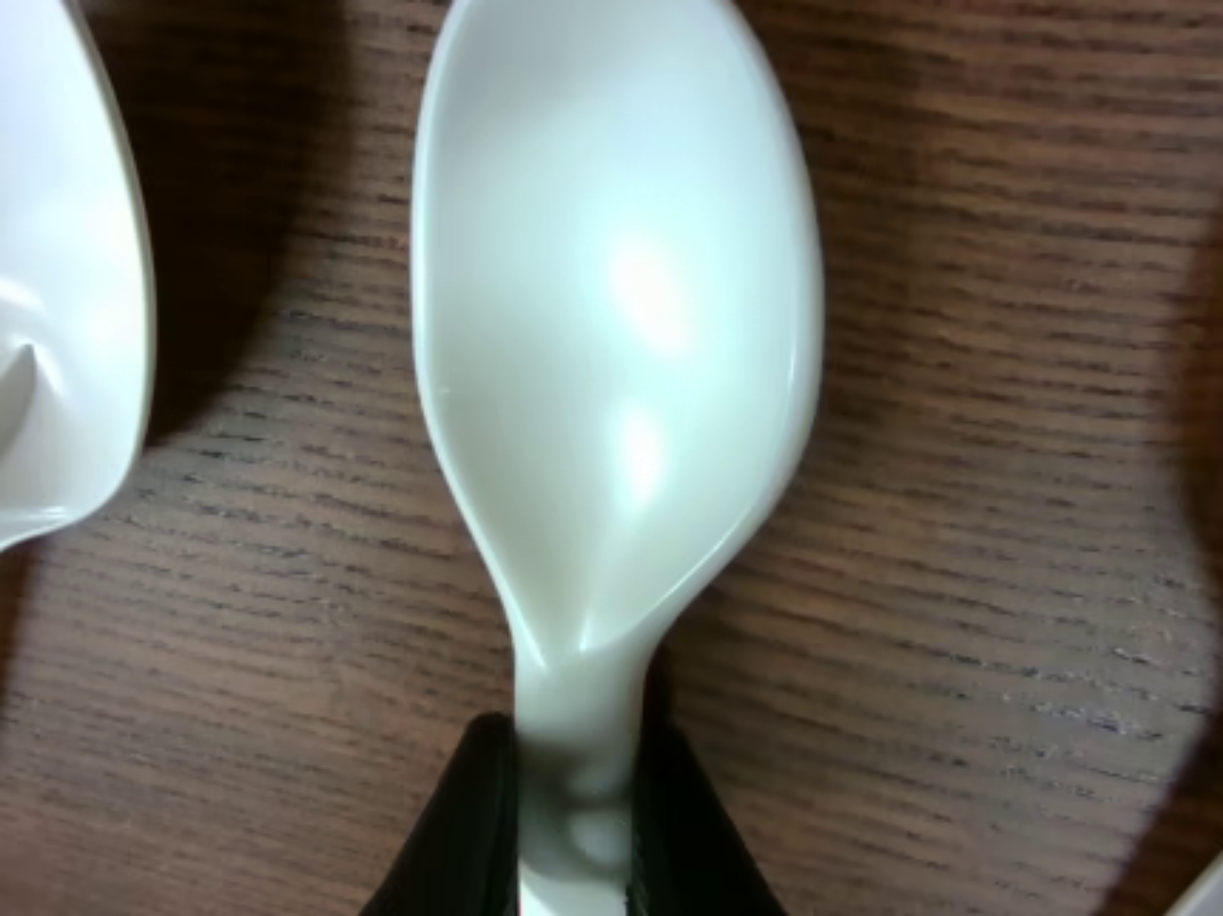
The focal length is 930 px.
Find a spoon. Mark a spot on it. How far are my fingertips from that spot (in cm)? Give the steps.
Where the fingertips would meet: at (575, 762), depth: about 9.5 cm
Spoon: at (615, 260), depth: about 7.3 cm
Forward = object depth - fingertip depth = 7.3 - 9.5 = -2.2 cm
Right of the fingertips: about 0.3 cm
Down from the fingertips: about -4.8 cm
Total distance = sqrt(forward^2 + right^2 + down^2) = sqrt((-2.2)^2 + 0.3^2 + (-4.8)^2) = 5.3 cm
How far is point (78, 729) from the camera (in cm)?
11.7
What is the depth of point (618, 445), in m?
0.08
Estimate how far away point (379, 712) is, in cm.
10.5
